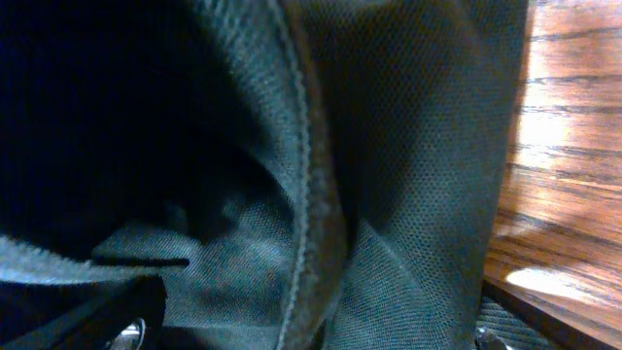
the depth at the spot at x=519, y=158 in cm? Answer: 7.9
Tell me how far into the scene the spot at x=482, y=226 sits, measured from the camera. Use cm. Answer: 7.7
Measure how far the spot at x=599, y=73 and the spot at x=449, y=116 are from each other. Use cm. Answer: 3.2
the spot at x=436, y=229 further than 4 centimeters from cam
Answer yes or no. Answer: yes
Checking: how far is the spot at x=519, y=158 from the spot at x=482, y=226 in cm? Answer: 2.0
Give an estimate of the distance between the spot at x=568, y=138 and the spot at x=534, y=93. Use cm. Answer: 1.3
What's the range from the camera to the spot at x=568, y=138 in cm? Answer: 7.2
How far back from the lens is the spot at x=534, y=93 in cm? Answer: 7.3
